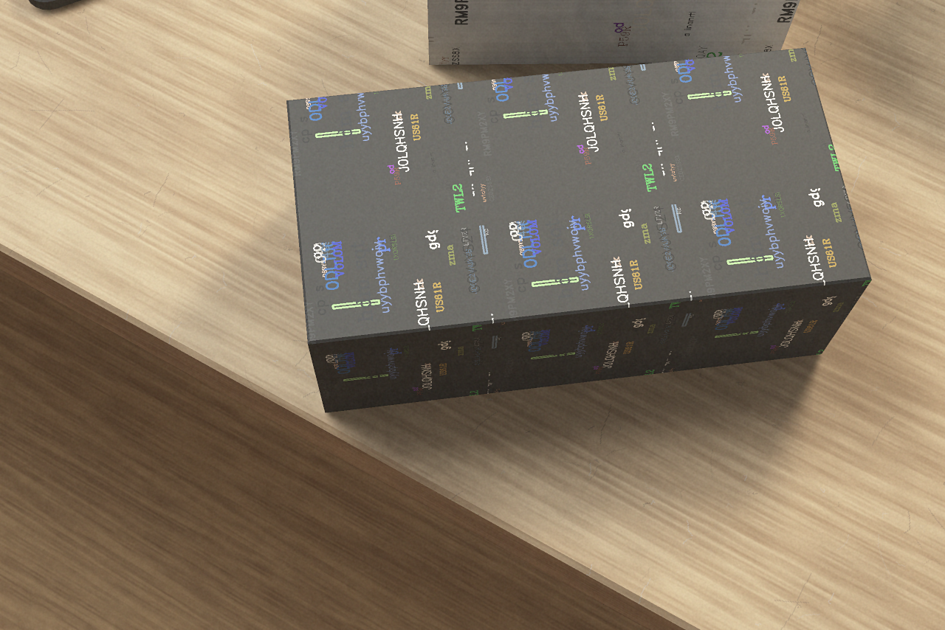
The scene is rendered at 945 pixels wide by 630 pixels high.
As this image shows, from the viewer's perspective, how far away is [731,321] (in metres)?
0.44

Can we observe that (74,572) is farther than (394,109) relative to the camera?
Yes

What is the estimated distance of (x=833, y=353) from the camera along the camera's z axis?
48.1 cm

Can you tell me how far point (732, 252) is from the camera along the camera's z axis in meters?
0.42

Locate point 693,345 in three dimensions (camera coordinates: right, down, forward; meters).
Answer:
(0.077, 0.011, 0.455)

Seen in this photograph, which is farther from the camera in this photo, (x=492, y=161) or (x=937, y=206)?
(x=937, y=206)

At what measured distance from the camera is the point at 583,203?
43.2 centimetres

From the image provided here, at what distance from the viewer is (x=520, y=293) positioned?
0.42 m

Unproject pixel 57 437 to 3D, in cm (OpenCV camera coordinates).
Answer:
(-36.1, 10.7, 113.7)

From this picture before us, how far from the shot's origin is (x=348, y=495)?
112.0cm

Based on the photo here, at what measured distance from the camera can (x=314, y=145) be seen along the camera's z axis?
1.441 feet

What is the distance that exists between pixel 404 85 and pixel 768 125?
0.507ft

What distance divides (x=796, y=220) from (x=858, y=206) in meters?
0.09

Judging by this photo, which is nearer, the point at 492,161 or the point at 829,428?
the point at 492,161

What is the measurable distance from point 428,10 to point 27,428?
77.2 cm

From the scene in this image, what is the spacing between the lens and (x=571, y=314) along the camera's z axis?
416 mm

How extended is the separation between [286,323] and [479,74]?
13.2cm
